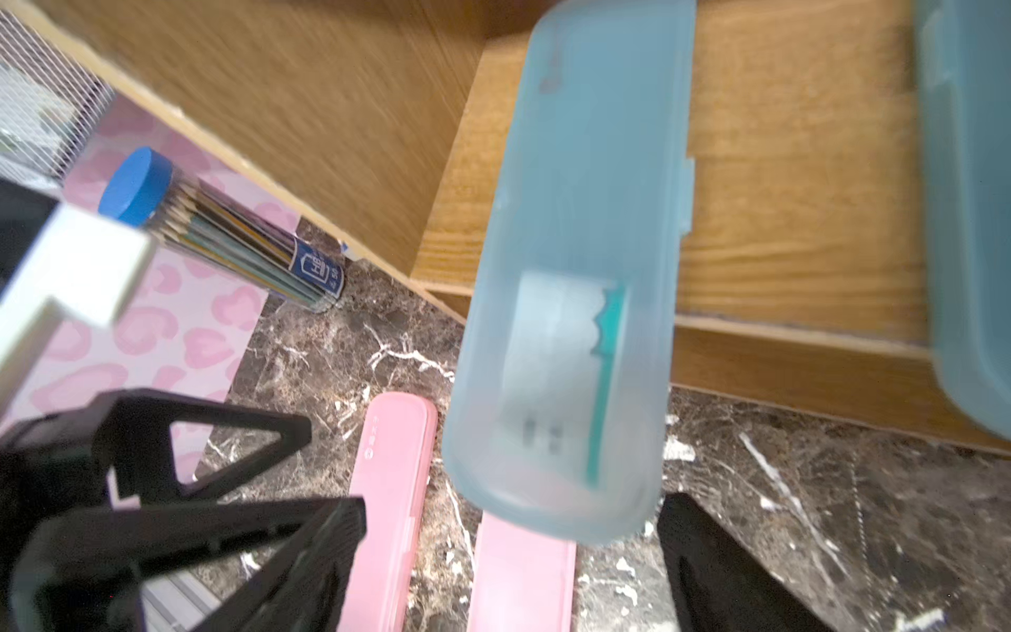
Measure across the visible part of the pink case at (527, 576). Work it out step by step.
Real span ≈ 7.9 cm
Endpoints: (475, 571), (573, 582)
Span in pixels = √((573 - 475)² + (582 - 571)²) = 99 px
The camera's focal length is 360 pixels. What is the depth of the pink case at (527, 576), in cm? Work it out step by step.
Distance = focal length × real span / span in pixels = 360 × 7.9 / 99 = 28.7 cm
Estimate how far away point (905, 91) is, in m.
0.12
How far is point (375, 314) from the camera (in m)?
0.42
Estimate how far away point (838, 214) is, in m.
0.12
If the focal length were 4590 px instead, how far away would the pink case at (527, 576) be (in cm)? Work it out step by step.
Distance = focal length × real span / span in pixels = 4590 × 7.9 / 99 = 366.3 cm
